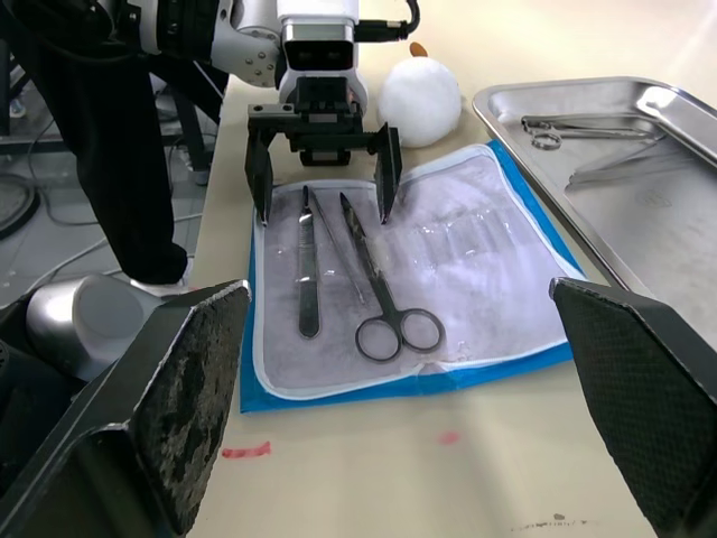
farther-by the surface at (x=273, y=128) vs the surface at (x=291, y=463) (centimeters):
11.2
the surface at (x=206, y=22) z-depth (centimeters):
30.4
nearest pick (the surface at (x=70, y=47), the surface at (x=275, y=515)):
surface at (x=275, y=515)
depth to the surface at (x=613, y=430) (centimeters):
7.8
